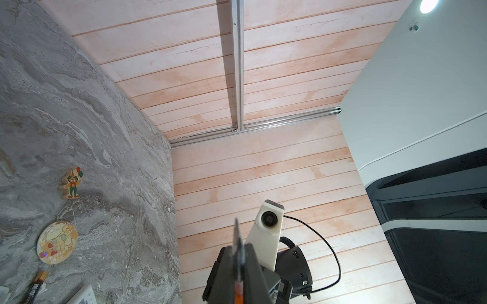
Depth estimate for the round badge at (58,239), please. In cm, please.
26.1
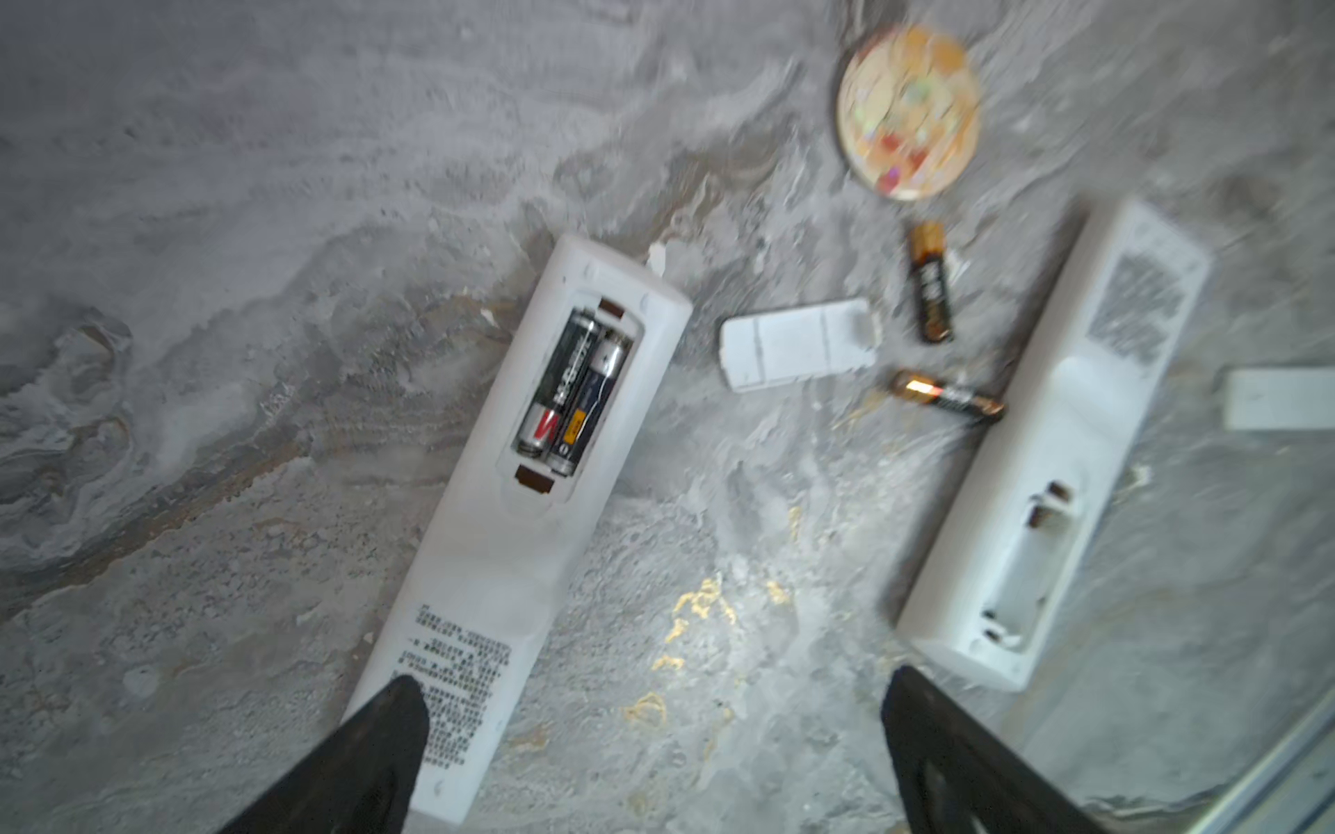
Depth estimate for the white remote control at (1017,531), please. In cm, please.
17.5
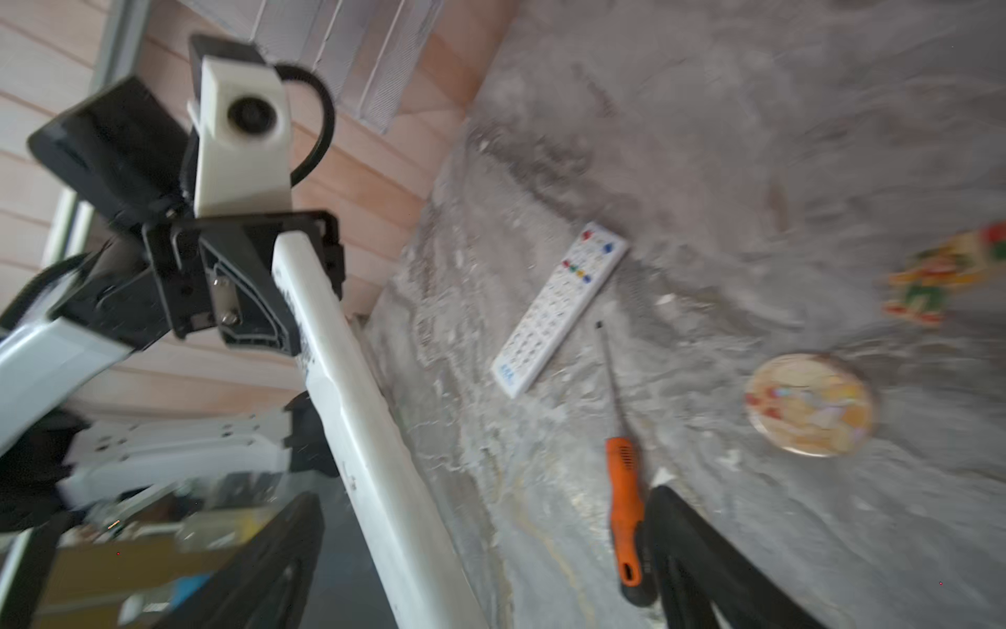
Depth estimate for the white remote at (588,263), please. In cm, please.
33.9
